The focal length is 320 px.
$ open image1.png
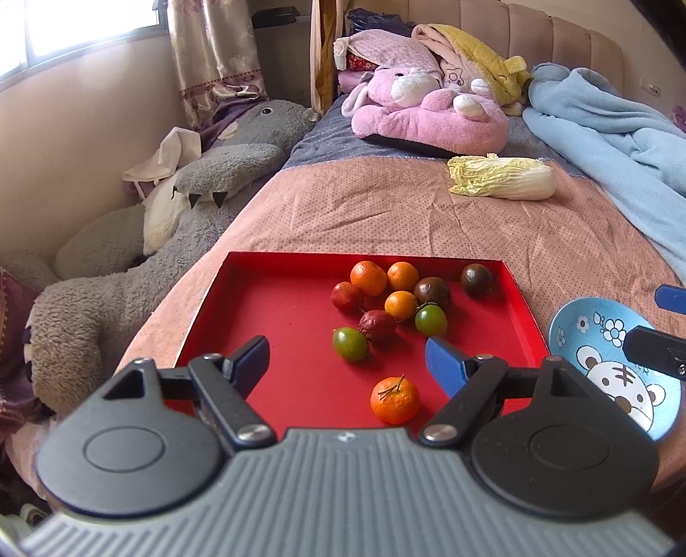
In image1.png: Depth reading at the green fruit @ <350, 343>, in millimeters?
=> About 270 millimetres
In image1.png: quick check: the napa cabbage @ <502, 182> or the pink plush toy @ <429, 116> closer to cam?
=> The napa cabbage
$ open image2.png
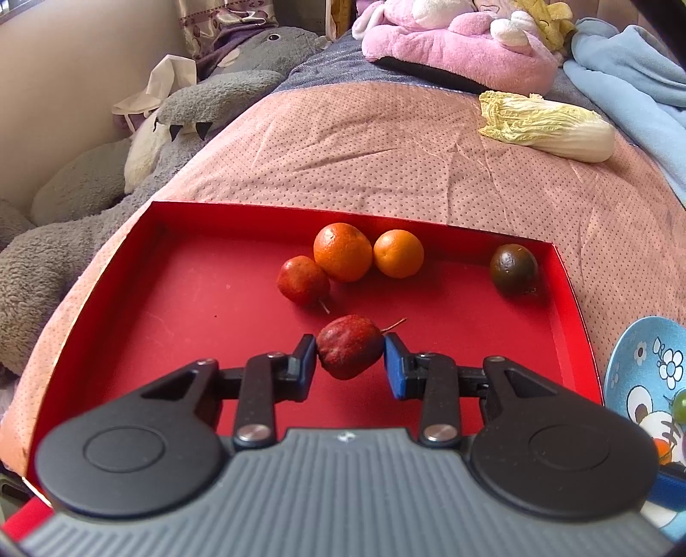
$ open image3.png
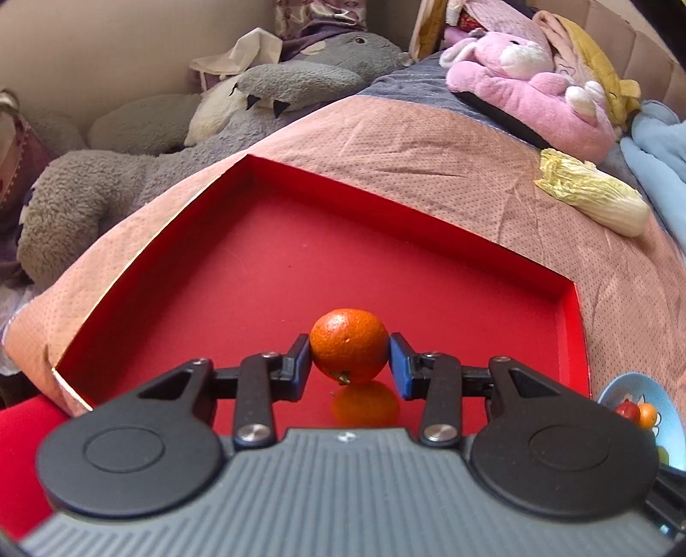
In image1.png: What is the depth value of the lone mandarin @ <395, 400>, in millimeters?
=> About 220 millimetres
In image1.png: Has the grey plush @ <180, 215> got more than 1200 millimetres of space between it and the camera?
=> No
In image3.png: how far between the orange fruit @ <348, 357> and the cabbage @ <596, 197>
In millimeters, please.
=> About 442 millimetres
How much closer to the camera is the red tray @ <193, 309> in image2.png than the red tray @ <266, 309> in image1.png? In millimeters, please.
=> 128 millimetres
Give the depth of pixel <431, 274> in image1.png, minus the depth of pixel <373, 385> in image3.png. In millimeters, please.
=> 216 millimetres
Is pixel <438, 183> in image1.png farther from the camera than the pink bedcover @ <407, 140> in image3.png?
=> Yes
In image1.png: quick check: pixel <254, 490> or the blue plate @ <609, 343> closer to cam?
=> Pixel <254, 490>
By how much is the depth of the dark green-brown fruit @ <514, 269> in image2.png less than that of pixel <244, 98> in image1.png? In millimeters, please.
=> 1036 millimetres
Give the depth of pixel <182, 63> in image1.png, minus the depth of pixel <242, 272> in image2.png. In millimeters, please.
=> 877 millimetres
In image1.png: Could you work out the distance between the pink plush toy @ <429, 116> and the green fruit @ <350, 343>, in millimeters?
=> About 525 millimetres
